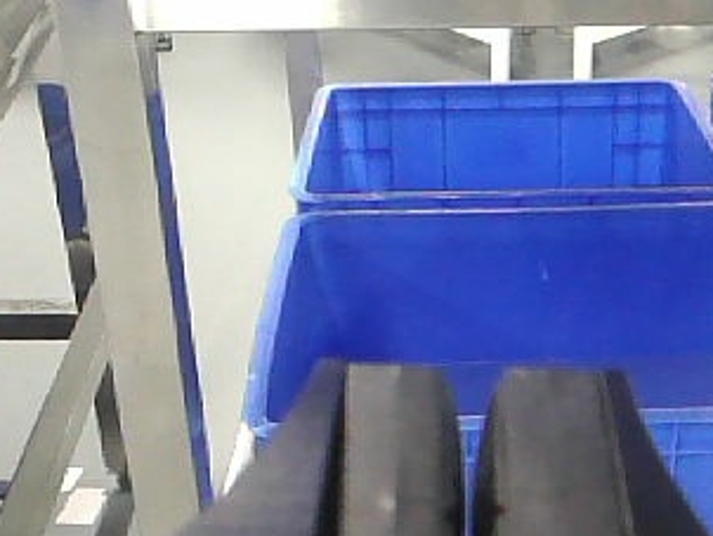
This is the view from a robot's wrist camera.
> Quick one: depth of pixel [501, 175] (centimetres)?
134.4
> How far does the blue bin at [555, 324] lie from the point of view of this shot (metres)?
1.053
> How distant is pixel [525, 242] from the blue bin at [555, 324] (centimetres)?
8.6
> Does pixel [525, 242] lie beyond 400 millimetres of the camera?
yes
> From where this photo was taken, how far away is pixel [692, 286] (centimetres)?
103.3
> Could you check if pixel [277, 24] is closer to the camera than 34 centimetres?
no
